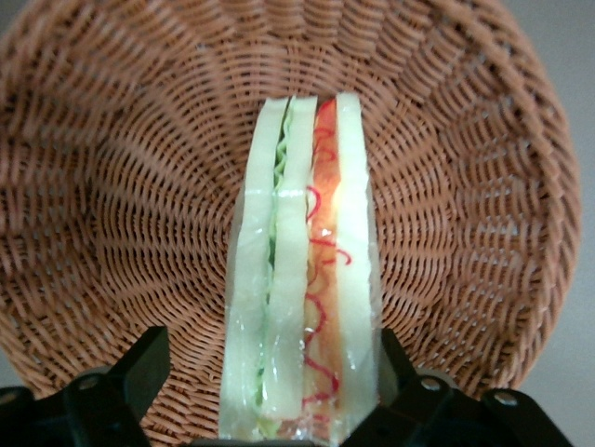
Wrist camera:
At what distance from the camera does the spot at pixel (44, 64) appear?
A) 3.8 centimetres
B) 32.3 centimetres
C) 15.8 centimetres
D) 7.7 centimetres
C)
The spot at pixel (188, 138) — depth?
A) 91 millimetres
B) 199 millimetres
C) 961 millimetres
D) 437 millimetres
B)
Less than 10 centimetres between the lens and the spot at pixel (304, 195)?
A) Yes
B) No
B)
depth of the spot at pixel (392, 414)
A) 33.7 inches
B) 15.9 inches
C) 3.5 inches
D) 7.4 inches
C)
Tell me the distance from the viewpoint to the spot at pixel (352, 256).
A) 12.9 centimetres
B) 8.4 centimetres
A)
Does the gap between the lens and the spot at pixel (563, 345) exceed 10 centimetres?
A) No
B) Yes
B)
